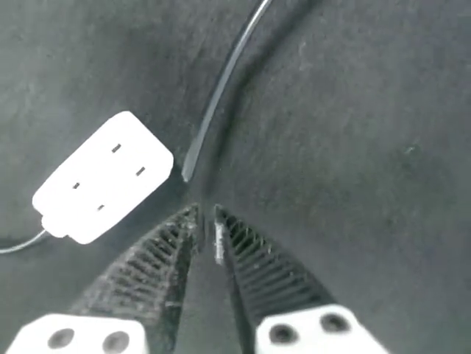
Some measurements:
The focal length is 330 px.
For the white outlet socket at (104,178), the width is 30 millimeters.
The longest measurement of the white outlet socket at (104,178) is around 55 millimeters.
